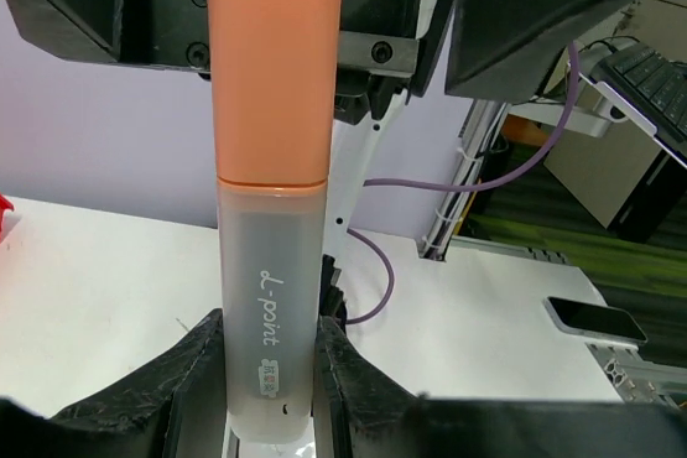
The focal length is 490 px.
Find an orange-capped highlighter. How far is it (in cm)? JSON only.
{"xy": [272, 17], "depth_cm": 8.1}
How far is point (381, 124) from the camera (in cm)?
47.3
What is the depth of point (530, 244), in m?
2.653
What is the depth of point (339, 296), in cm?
50.8
